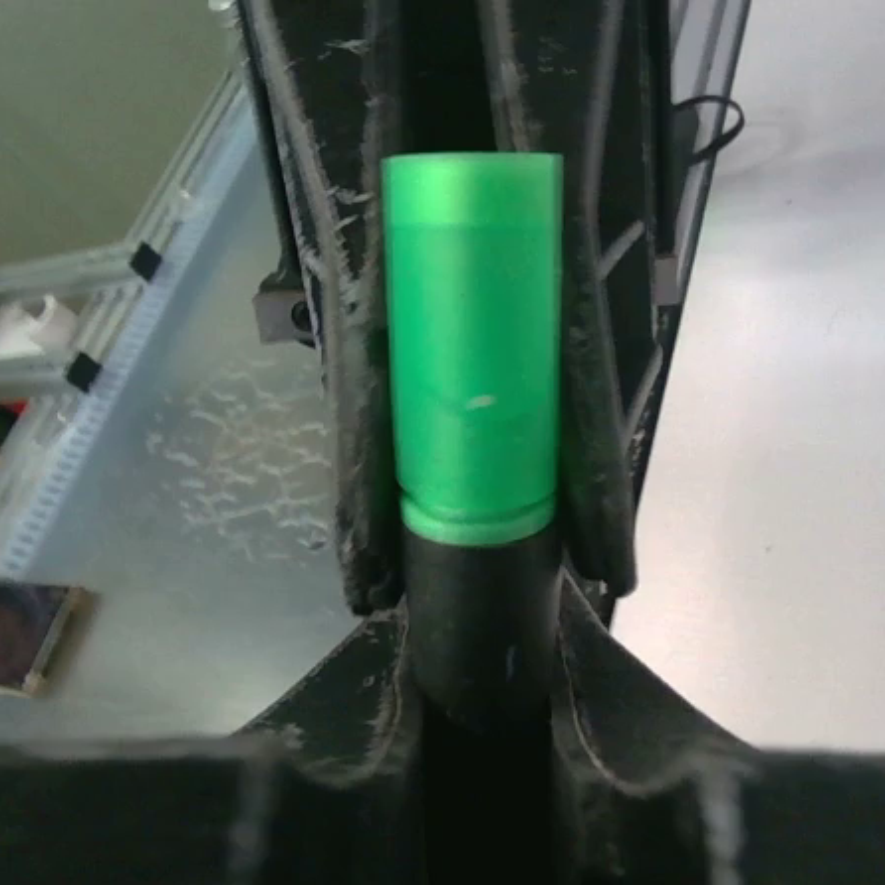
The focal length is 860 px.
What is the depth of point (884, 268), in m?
0.437
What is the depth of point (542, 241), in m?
0.075
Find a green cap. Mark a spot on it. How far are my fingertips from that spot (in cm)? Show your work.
Where the fingertips would meet: pixel (488, 573), depth ≈ 14.9 cm
Green cap: pixel (469, 199), depth ≈ 7.1 cm
Forward = object depth - fingertip depth = 7.1 - 14.9 = -7.8 cm
Right of the fingertips ≈ -0.1 cm
Down from the fingertips ≈ -4.0 cm
Total distance = √(forward² + right² + down²) = √((-7.8)² + (-0.1)² + (-4.0)²) = 8.8 cm
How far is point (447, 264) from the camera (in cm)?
7.3
